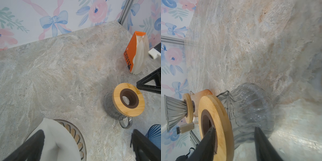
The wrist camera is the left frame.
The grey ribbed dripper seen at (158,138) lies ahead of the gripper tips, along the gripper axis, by 4.8 inches.
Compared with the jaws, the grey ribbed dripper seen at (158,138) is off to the right.
